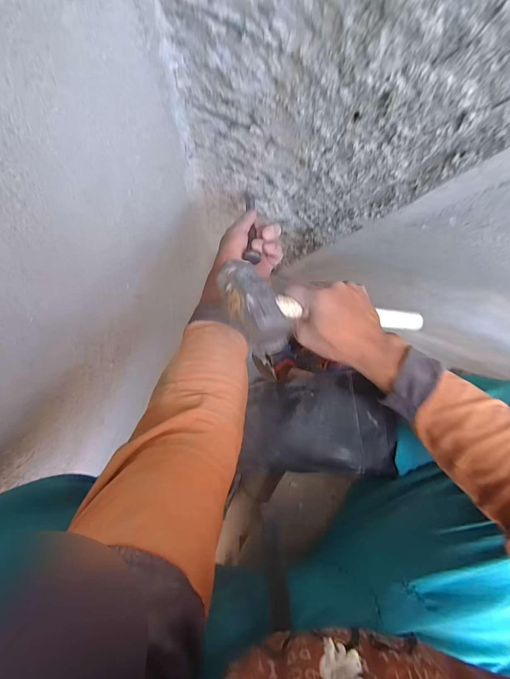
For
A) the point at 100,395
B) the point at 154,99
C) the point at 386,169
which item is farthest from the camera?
the point at 100,395

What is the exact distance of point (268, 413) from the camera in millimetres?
429

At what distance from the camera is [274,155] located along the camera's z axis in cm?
40.2

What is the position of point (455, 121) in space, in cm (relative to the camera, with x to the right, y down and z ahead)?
(15.0, -16.4, 23.5)

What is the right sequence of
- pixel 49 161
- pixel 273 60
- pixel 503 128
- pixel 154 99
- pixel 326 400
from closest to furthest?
pixel 49 161 → pixel 503 128 → pixel 273 60 → pixel 154 99 → pixel 326 400

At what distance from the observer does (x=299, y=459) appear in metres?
0.42

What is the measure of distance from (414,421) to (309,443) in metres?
0.14

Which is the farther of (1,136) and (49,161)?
(49,161)

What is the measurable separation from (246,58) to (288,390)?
1.163 ft

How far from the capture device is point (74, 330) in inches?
13.30

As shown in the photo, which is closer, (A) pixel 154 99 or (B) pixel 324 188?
(A) pixel 154 99

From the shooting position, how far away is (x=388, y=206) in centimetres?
39.0

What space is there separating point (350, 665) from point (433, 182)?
0.38m

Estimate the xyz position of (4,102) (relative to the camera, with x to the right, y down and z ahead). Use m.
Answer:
(-0.124, -0.117, 0.154)

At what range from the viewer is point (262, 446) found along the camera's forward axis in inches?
16.53

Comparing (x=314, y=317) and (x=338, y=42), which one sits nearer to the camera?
(x=338, y=42)

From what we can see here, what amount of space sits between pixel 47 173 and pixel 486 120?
0.31m

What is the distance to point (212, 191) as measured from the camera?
0.59m

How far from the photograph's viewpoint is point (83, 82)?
20.0 cm

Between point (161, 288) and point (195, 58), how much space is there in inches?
15.81

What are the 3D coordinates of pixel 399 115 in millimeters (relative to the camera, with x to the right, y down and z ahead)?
(116, -181, 252)

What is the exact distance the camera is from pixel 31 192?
196 millimetres
